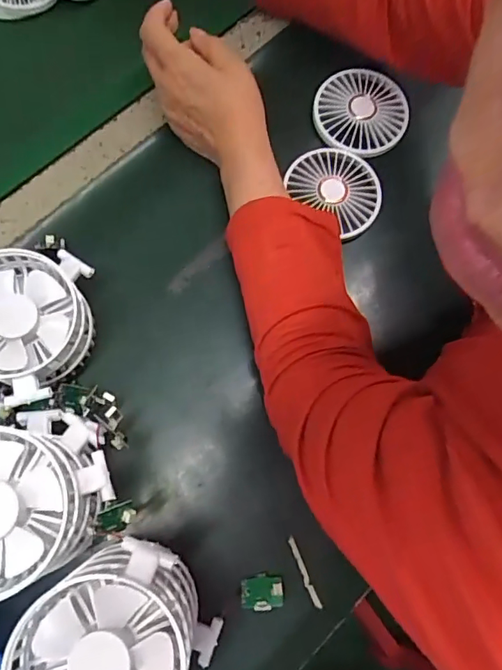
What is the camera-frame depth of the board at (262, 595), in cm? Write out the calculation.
Edges: (240, 593), (284, 593)
Real size parallel to the image plane ≈ 3.3 cm
Size in the image = 284 − 240 = 44 px
Focal length ≈ 510 px
Distance from the camera = focal length × real size ÷ size in the image = 510 × 3.3 ÷ 44 = 38.2 cm
